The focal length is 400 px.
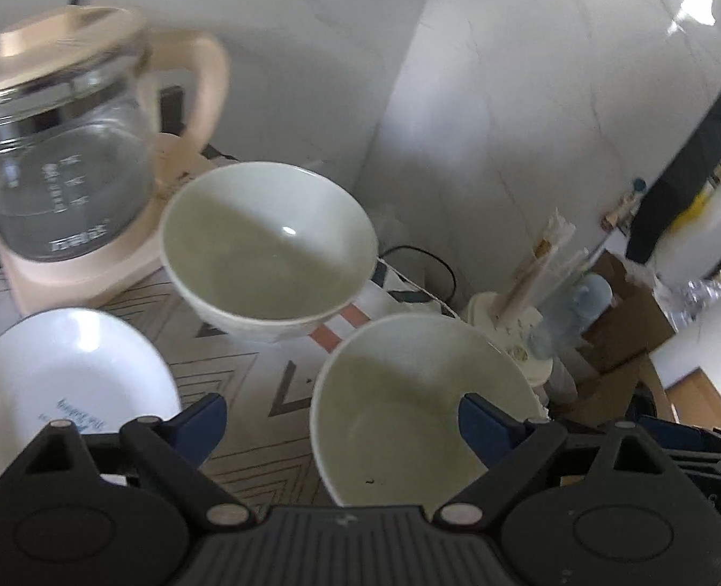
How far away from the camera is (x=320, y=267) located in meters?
0.328

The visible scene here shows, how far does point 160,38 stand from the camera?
208 millimetres

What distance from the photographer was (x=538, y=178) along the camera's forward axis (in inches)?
29.74

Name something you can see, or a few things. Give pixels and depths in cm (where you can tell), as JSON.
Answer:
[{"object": "glass kettle", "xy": [60, 160]}, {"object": "patterned mat", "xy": [242, 374], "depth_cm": 27.4}, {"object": "white plate", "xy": [65, 374], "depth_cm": 22.5}]

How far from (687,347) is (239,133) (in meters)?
1.042

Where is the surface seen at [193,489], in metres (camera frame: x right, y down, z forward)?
(-0.031, 0.037, 0.064)

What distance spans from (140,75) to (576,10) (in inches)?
28.39

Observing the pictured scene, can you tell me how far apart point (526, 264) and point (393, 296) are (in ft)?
1.254

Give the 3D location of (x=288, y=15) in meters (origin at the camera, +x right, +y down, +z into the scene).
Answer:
(-0.097, -0.396, 0.462)

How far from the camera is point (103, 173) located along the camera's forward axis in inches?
8.17

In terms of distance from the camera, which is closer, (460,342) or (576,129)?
(460,342)

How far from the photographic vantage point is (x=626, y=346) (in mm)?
860

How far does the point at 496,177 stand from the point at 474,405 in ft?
2.595

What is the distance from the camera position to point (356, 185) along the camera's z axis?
106.6cm

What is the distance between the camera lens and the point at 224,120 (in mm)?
520

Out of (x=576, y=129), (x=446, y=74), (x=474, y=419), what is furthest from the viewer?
(x=446, y=74)

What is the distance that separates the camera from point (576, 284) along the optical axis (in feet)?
1.956

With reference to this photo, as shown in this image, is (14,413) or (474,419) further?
(14,413)
